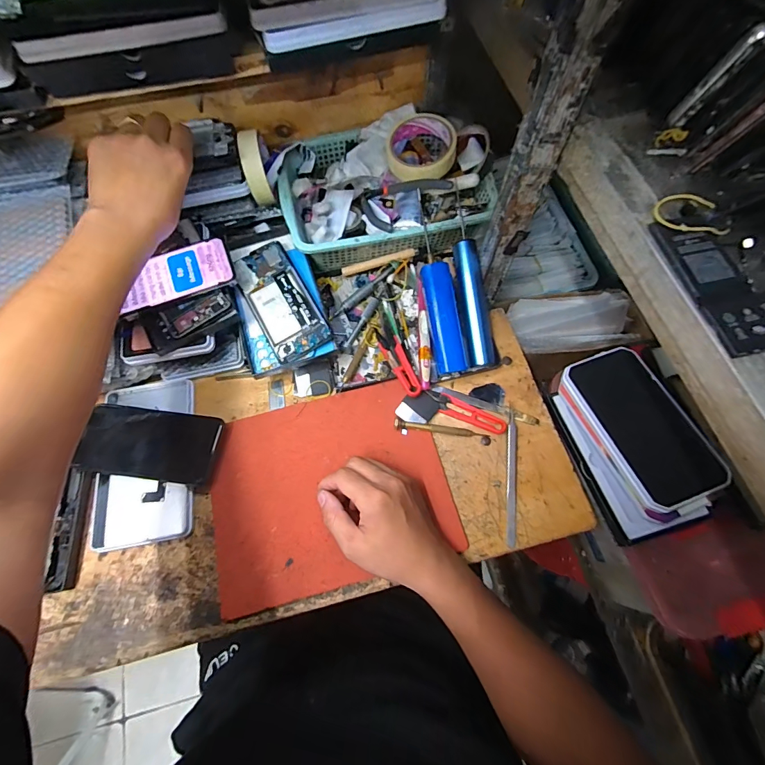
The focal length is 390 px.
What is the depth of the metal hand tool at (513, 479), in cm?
43.2
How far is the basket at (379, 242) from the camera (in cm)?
52.2
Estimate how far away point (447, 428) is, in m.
0.443
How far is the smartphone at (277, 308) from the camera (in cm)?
47.1
